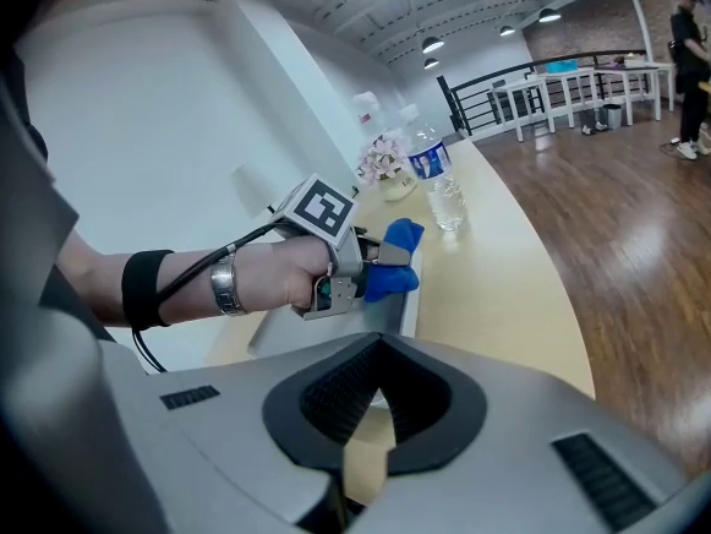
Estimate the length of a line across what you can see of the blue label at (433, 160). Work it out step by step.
Real span ≈ 5.6 cm
Opposite edges: (414, 169), (447, 155)
Apparent span = √((447 − 414)² + (169 − 155)²) = 36 px
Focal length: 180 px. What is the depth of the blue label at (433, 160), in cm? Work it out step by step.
Depth = focal length × real span ÷ apparent span = 180 × 5.6 ÷ 36 = 28.0 cm
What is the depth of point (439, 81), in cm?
303.5
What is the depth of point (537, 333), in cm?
15.3
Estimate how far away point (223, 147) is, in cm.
72.9
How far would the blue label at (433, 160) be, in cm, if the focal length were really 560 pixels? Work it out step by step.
Depth = focal length × real span ÷ apparent span = 560 × 5.6 ÷ 36 = 87.1 cm
